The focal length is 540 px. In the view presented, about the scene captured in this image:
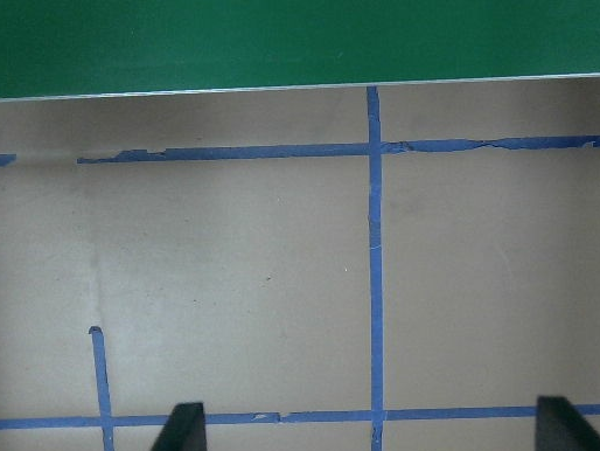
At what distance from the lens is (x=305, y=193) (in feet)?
1.49

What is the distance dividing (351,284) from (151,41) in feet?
0.82

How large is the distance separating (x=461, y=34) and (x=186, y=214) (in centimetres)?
26.1

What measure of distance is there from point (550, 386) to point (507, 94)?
26.0 cm

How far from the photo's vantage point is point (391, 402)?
484 millimetres

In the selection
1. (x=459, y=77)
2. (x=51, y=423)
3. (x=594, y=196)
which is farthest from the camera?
(x=51, y=423)

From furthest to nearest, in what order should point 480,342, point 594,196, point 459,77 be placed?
point 480,342 > point 594,196 > point 459,77

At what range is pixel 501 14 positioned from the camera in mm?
352

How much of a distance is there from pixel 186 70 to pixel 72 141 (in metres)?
0.14

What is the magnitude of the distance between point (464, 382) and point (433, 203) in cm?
16.4

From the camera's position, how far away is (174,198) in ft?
1.52

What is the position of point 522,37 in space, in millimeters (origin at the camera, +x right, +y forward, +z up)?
(150, 353, 127)

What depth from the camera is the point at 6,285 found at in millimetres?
486

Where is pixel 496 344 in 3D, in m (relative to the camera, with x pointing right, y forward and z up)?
(0.173, 0.469, -0.104)

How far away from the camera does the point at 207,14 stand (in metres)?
0.37

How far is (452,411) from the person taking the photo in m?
0.48

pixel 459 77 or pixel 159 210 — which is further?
pixel 159 210

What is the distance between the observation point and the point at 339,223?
458 millimetres

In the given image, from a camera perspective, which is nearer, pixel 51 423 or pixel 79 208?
pixel 79 208

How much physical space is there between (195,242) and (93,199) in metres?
0.09

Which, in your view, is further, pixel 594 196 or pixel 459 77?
pixel 594 196

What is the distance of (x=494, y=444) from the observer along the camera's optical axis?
485mm

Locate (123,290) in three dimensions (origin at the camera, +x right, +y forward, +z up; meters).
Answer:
(-0.153, 0.480, -0.056)
